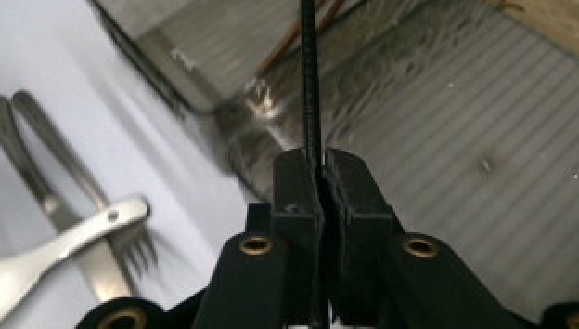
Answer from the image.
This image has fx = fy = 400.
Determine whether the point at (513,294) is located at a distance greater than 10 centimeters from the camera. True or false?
true
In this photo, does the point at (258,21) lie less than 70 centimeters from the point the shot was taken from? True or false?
true
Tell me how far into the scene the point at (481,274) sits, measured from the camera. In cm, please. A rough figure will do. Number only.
22
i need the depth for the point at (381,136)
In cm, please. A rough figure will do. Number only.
26
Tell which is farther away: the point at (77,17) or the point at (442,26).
point at (77,17)
